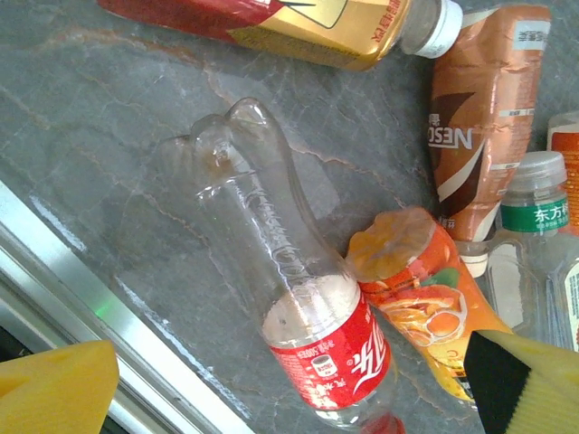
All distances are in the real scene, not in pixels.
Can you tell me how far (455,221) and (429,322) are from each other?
7.4cm

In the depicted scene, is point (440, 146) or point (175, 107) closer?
point (175, 107)

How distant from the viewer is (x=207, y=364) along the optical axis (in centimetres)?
22.4

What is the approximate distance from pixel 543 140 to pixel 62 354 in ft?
1.129

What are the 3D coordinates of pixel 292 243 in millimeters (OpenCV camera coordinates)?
(4, 13, 184)

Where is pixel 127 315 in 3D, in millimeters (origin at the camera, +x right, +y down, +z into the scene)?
(-91, 56, 204)

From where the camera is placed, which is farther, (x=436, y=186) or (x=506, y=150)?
(x=436, y=186)

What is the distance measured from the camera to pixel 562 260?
23.2 centimetres

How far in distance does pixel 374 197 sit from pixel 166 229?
13.7 centimetres

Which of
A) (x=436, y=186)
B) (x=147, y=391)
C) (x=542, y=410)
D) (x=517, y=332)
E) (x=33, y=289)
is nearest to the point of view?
(x=542, y=410)

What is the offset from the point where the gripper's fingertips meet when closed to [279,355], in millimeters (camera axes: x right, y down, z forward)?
(-4, 39, 97)

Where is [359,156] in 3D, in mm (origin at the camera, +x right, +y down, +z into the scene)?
(49, -40, 236)

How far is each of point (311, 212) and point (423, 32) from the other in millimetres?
119

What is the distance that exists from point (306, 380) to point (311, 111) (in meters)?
0.155

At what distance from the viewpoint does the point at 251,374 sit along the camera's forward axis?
235mm

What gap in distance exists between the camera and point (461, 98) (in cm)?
20.3

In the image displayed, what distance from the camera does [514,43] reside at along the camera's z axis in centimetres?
18.5

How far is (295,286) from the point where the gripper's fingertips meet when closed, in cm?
8.8

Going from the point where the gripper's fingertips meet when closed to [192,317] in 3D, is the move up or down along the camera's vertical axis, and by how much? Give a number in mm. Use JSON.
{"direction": "down", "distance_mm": 26}

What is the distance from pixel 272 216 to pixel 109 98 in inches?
4.17

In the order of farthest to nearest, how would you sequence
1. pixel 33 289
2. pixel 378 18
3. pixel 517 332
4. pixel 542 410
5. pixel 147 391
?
1. pixel 517 332
2. pixel 147 391
3. pixel 33 289
4. pixel 378 18
5. pixel 542 410

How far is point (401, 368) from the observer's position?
0.895ft

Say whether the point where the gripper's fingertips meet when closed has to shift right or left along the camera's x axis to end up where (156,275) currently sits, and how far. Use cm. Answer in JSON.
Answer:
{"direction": "left", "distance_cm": 7.6}

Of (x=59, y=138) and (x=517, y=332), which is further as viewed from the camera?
(x=517, y=332)

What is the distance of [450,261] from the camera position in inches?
7.64

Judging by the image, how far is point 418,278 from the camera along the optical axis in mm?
190

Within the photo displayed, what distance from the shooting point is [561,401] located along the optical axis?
2.38 inches
